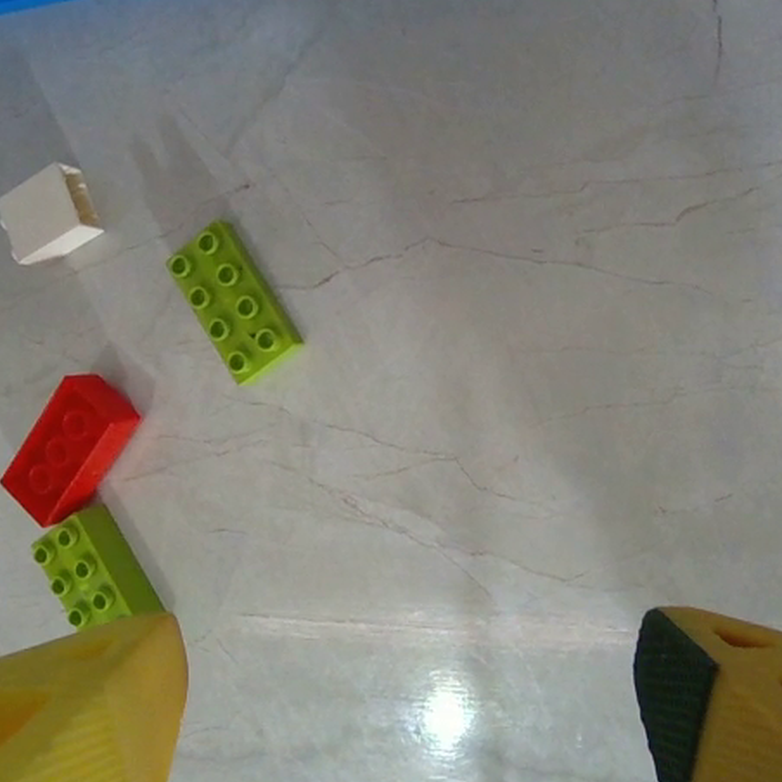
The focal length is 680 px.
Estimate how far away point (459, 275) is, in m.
0.26
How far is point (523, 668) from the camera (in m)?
0.27
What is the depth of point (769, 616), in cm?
23.8
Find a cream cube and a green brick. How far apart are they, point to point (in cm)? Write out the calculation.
Cream cube: at (49, 217), depth ≈ 29.8 cm
Green brick: at (248, 327), depth ≈ 27.9 cm
Offset in the image plane ≈ 10.6 cm
Depth offset = 29.8 − 27.9 = 1.9 cm
Total distance = √(offset in the image plane² + depth offset²) = √(10.6² + 1.9²) = 10.8 cm
